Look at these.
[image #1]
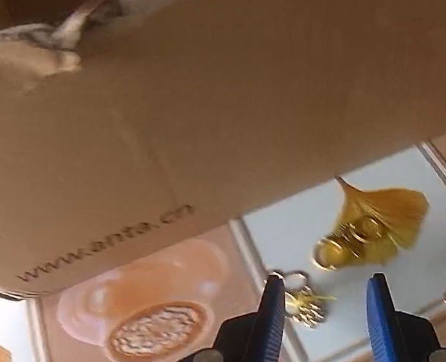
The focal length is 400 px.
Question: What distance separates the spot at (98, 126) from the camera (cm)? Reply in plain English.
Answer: The estimated depth of the spot at (98, 126) from the camera is 10.0cm.

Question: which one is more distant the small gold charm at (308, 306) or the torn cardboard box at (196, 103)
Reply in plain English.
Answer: Of the small gold charm at (308, 306) and the torn cardboard box at (196, 103), the one farther from the camera is the small gold charm.

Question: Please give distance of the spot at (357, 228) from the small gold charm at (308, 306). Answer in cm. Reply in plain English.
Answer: The distance separating the spot at (357, 228) and the small gold charm at (308, 306) is roughly 3.9cm.

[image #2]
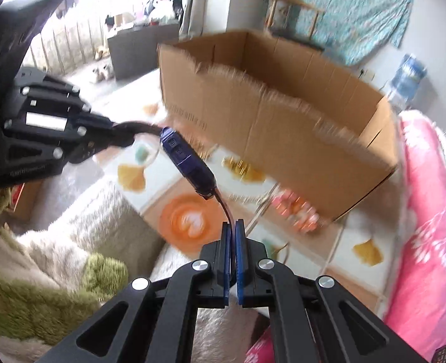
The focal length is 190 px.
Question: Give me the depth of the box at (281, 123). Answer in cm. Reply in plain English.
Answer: Measured from the camera, the box at (281, 123) is 16.7cm away.

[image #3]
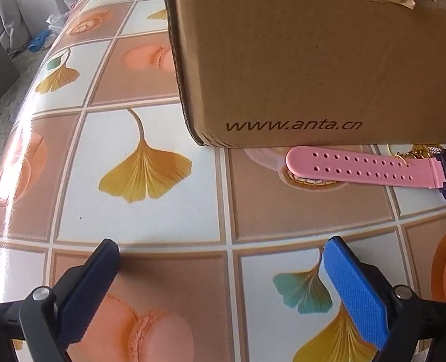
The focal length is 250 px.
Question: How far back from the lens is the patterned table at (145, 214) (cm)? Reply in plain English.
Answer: The range from the camera to the patterned table at (145, 214) is 12.6cm.

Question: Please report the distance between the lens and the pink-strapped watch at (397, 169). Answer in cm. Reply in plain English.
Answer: The distance between the lens and the pink-strapped watch at (397, 169) is 13.5cm.

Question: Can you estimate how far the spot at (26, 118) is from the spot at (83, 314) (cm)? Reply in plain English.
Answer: The estimated distance from the spot at (26, 118) to the spot at (83, 314) is 17.5cm.

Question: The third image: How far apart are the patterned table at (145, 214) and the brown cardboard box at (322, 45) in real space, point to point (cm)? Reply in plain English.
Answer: Measured point to point, the patterned table at (145, 214) and the brown cardboard box at (322, 45) are 11.2cm apart.

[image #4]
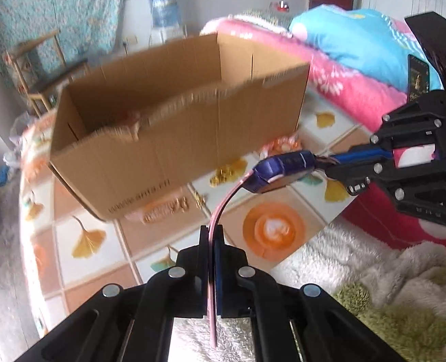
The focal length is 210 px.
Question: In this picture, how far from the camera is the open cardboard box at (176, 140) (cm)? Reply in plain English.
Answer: The camera is separated from the open cardboard box at (176, 140) by 19.1cm.

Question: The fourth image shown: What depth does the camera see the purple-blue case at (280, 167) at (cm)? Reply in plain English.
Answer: The depth of the purple-blue case at (280, 167) is 12.2cm.

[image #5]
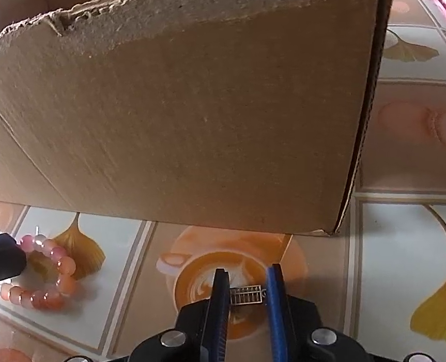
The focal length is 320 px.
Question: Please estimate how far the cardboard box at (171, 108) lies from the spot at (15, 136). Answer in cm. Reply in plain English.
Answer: Going straight from the cardboard box at (171, 108) to the spot at (15, 136) covers 8.3cm.

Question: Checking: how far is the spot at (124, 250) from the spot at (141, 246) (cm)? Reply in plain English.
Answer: The distance from the spot at (124, 250) to the spot at (141, 246) is 1.0cm.

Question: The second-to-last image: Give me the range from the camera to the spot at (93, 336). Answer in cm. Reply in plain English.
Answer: The camera is separated from the spot at (93, 336) by 4.0cm.

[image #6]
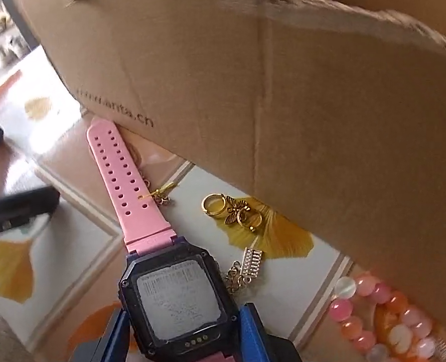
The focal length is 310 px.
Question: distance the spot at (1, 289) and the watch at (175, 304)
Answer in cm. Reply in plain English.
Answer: The watch at (175, 304) lies at a distance from the spot at (1, 289) of about 11.2cm.

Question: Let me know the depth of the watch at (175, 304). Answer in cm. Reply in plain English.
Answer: The picture puts the watch at (175, 304) at a depth of 11.1cm.

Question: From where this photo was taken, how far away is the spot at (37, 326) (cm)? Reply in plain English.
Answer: From the lens, the spot at (37, 326) is about 12.2cm away.

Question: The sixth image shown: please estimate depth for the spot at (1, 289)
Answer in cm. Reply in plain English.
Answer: The z-distance from the camera to the spot at (1, 289) is 13.5cm.

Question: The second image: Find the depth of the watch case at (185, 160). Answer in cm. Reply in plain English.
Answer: Measured from the camera, the watch case at (185, 160) is 11.6cm away.

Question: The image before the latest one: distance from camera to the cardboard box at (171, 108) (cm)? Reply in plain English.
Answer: The cardboard box at (171, 108) has a depth from the camera of 9.3cm.

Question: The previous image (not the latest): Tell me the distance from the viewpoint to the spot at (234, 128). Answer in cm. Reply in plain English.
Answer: In camera coordinates, the spot at (234, 128) has a depth of 9.4cm.

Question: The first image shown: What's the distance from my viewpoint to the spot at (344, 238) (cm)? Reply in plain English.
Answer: Looking through the camera, the spot at (344, 238) is about 15.3cm away.

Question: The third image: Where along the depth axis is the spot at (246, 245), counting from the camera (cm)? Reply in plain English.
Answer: The depth of the spot at (246, 245) is 11.9cm.

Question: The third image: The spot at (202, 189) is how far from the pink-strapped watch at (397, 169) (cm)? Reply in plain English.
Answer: Measured in 3D, the distance from the pink-strapped watch at (397, 169) to the spot at (202, 189) is 12.3cm.

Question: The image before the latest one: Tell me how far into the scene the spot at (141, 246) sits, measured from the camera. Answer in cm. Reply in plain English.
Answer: Judging by eye, the spot at (141, 246) is 15.1cm from the camera.

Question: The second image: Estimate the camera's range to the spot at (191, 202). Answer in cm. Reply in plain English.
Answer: Relative to the camera, the spot at (191, 202) sits at a depth of 21.5cm.

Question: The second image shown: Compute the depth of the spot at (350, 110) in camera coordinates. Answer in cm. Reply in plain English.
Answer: The camera is separated from the spot at (350, 110) by 30.6cm.

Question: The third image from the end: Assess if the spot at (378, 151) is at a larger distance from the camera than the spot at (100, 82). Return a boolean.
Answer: false

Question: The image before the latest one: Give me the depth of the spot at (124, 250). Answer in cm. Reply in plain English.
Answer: In camera coordinates, the spot at (124, 250) has a depth of 15.1cm.

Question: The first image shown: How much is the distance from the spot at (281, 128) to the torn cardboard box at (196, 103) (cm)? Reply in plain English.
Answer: The estimated distance from the torn cardboard box at (196, 103) to the spot at (281, 128) is 3.5cm.

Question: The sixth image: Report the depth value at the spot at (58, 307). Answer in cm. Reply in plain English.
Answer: From the lens, the spot at (58, 307) is about 12.9cm away.

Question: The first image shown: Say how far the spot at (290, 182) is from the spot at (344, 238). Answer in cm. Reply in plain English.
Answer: The distance separating the spot at (290, 182) and the spot at (344, 238) is roughly 3.2cm.

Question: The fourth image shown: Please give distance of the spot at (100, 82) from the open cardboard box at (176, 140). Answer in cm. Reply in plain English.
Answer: The vector from the spot at (100, 82) to the open cardboard box at (176, 140) has a length of 24.4cm.

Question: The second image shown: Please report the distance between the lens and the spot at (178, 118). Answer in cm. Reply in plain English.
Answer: The spot at (178, 118) has a depth from the camera of 28.6cm.

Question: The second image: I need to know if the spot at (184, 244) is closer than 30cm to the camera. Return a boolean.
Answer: true

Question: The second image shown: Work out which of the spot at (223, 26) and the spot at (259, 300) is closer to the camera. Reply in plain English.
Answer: The nearer to the camera, of the spot at (223, 26) and the spot at (259, 300), is the spot at (259, 300).

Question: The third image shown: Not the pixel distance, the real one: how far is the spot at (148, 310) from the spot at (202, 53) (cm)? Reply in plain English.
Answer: A straight line from the spot at (148, 310) to the spot at (202, 53) would be 11.2cm long.

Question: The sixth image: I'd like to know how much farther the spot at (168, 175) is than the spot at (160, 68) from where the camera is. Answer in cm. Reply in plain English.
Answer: Seen from the camera, the spot at (168, 175) lies further off than the spot at (160, 68) by about 4.9cm.

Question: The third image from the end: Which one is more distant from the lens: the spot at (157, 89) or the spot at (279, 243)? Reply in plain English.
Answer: Out of the spot at (157, 89) and the spot at (279, 243), the one further from the camera is the spot at (157, 89).

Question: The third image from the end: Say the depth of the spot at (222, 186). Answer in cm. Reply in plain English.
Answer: Relative to the camera, the spot at (222, 186) sits at a depth of 25.3cm.

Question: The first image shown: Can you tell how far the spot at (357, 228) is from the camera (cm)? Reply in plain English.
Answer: From where the picture was taken, the spot at (357, 228) is about 15.5cm away.

